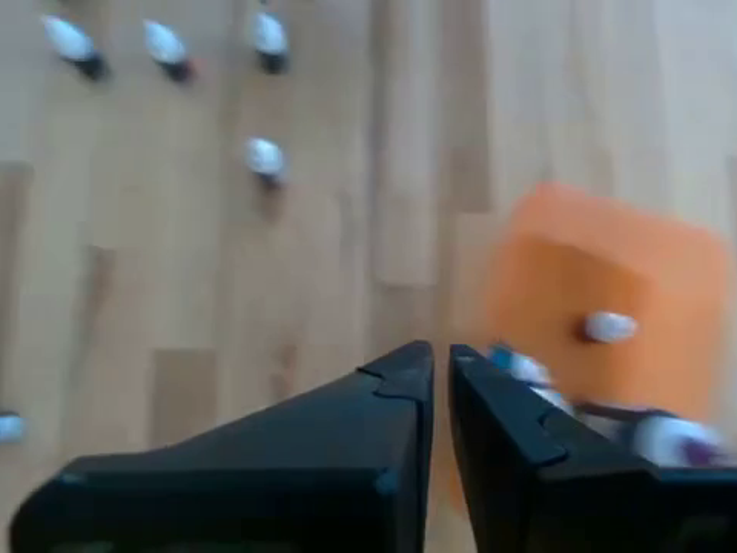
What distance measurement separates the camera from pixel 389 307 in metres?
0.324

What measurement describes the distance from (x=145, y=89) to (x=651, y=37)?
36.6 cm

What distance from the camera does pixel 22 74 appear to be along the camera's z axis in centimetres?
34.3

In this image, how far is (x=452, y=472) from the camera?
1.019 ft

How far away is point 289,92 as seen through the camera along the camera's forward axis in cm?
34.6

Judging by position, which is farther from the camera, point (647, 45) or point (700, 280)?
point (647, 45)

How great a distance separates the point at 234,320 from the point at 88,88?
185 mm

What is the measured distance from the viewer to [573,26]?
36.1cm

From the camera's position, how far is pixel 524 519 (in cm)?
6.0

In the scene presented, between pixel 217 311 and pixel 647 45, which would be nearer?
pixel 217 311

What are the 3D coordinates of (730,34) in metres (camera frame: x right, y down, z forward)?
(0.276, -0.185, 0.363)

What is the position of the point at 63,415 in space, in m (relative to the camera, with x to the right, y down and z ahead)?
(-0.182, 0.083, 0.309)

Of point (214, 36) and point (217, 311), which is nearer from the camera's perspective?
point (217, 311)

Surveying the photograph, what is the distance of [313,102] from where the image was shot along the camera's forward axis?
34.6 centimetres

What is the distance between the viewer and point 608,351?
0.322 m

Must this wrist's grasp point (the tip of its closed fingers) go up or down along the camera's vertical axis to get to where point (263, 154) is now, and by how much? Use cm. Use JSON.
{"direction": "up", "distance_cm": 9.0}

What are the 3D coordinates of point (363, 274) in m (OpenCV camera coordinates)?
(-0.003, -0.001, 0.327)

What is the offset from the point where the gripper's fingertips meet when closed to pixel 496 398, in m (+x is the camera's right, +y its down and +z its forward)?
(0.003, 0.000, -0.032)

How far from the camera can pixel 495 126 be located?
0.346m

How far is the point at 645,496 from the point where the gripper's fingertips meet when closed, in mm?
73

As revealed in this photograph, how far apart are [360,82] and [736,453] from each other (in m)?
0.358

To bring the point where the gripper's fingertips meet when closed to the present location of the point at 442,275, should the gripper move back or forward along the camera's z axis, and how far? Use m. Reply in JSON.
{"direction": "forward", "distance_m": 0.220}

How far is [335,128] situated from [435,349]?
163 millimetres

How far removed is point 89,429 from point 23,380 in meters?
0.050

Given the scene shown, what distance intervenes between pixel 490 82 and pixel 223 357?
26.1cm
